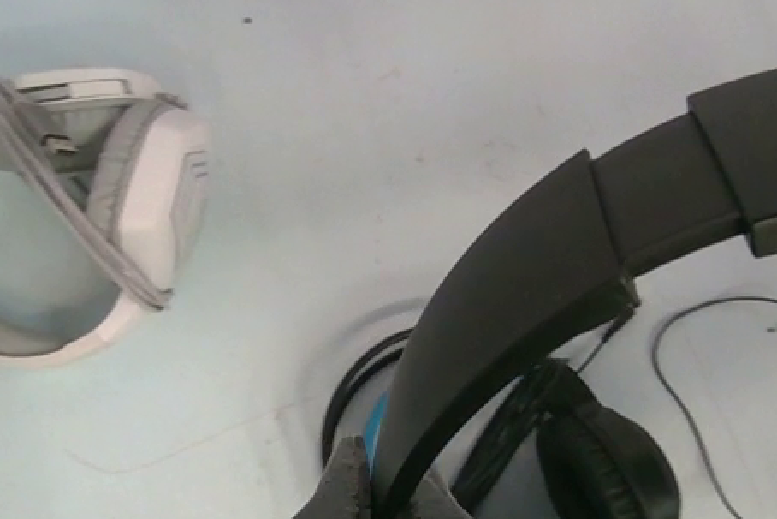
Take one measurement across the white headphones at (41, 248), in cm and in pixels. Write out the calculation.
Actual size: about 17.2 cm
Opposite edges: (41, 72), (41, 365)
Size in pixels = 365 - 72 = 293 px
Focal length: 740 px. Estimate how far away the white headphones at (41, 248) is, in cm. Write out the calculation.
Distance from the camera = focal length * actual size / size in pixels = 740 * 17.2 / 293 = 43.4 cm
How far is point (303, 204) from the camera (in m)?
0.53
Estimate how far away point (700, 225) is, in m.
0.07
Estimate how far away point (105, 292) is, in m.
0.50
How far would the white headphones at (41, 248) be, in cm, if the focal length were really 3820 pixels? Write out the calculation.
Distance from the camera = focal length * actual size / size in pixels = 3820 * 17.2 / 293 = 224.2 cm
